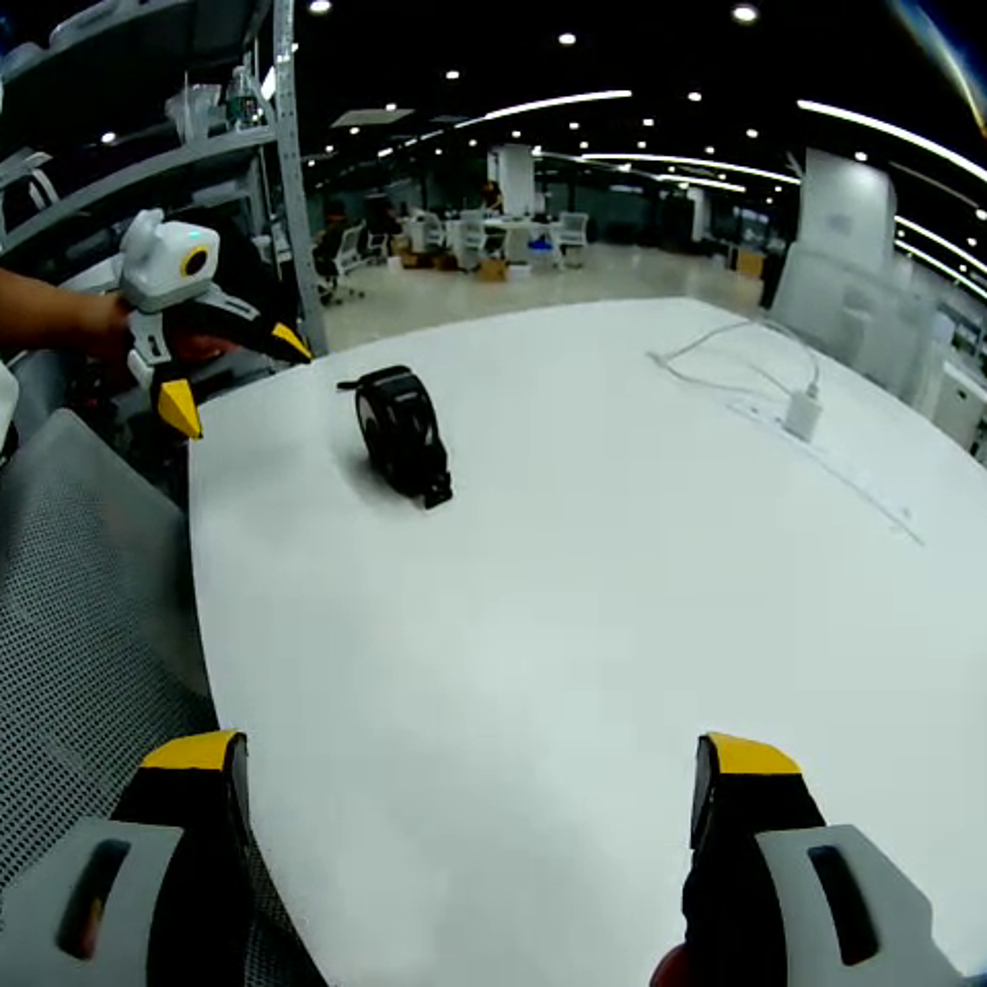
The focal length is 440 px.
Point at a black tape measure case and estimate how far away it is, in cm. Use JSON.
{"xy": [395, 412], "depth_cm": 29.8}
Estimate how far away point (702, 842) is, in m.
0.067
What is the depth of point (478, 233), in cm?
336.6
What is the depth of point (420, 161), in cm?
389.3
